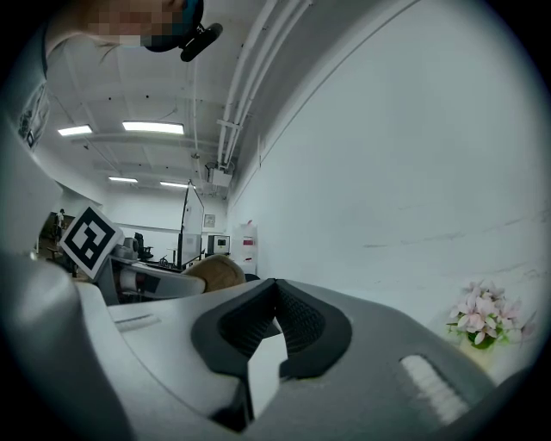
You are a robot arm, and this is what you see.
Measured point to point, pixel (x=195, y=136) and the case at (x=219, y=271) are 2.67 m apart.
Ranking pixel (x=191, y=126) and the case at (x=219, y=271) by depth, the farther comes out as pixel (x=191, y=126).
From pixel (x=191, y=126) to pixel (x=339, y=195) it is 3.21 m.
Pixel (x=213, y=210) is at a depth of 4.83 m.
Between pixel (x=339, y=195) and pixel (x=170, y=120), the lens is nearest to pixel (x=339, y=195).
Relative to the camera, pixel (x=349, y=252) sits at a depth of 0.48 m.
